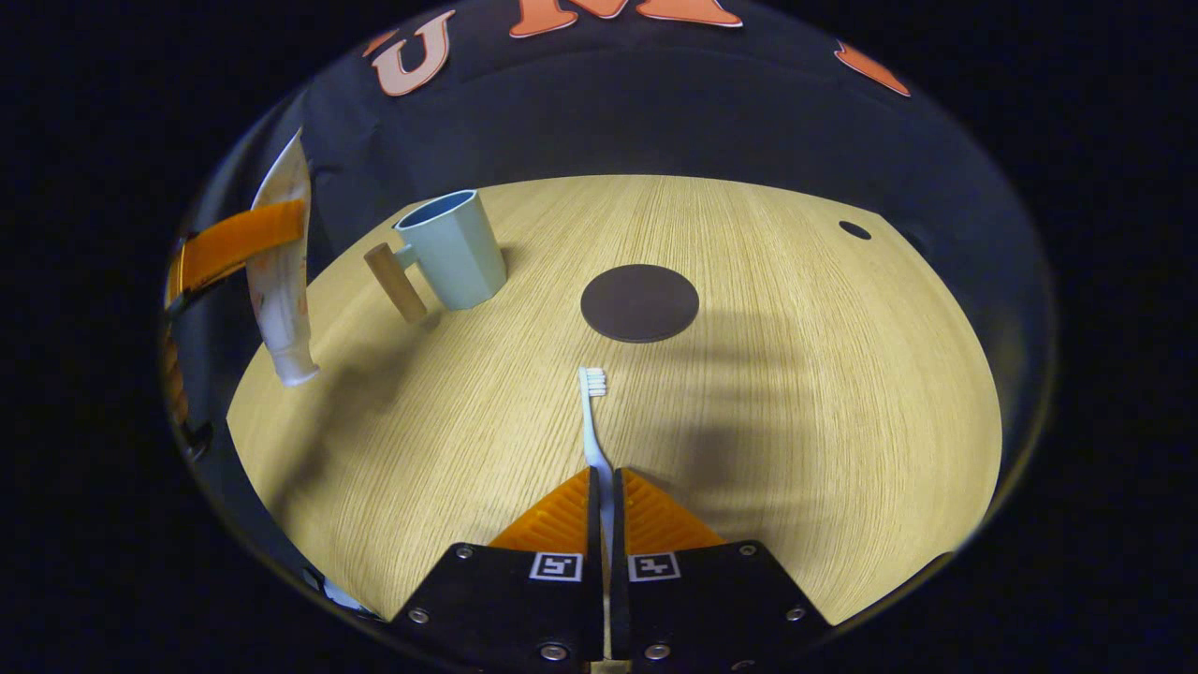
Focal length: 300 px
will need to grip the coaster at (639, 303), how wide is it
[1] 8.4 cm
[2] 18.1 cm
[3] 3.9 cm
1
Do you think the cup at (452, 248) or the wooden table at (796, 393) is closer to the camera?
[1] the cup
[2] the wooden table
2
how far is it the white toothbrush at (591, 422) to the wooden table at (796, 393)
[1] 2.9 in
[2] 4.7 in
2
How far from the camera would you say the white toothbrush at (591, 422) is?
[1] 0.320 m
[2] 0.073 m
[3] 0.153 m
3
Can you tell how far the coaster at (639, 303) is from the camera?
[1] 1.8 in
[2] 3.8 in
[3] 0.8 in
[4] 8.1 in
4
